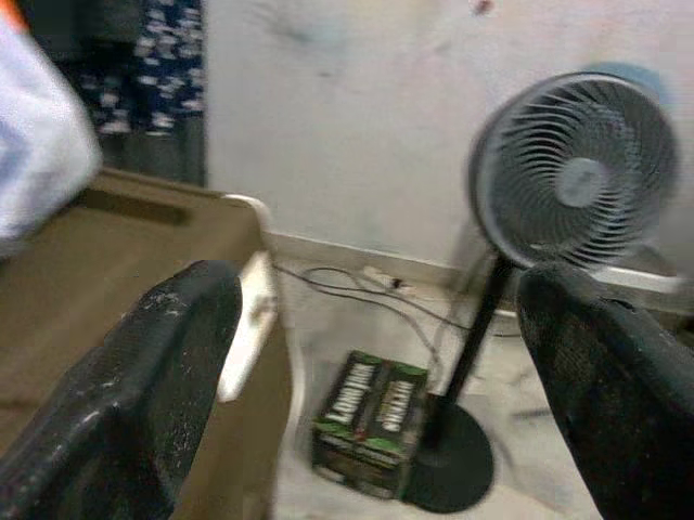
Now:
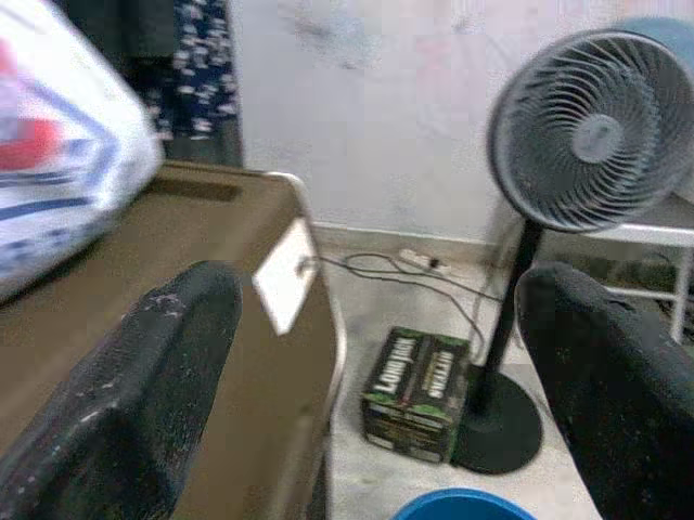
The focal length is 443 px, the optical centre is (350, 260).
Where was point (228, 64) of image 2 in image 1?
[198, 57]
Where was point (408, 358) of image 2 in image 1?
[364, 385]
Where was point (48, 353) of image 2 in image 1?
out of view
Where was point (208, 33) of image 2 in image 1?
[178, 22]
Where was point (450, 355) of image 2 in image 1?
[408, 385]
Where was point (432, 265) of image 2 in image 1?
[395, 286]
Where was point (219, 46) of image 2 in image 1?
[189, 37]
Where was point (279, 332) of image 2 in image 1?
[222, 395]
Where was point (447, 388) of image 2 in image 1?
[403, 421]
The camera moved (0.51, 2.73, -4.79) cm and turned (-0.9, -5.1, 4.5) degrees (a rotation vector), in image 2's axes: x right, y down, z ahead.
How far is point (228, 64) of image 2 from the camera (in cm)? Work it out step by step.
Match in image 1: (198, 57)
Lens distortion: small
With the camera's turn undone = (198, 57) rotated by (0.9, 5.1, -4.5) degrees = (225, 65)
Shift in x = 225 - 228 = -3 px, too small to triangulate
Estimated depth ≈ 107.2 cm
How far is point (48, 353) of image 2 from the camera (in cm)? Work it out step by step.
Match in image 1: out of view, so can't triangulate
Estimated depth ≈ 21.6 cm
